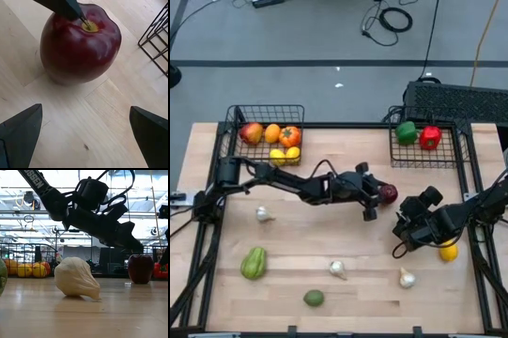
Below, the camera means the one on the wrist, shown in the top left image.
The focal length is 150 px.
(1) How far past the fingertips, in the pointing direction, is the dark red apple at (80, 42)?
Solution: 19 millimeters
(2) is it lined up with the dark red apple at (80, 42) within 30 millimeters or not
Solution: no
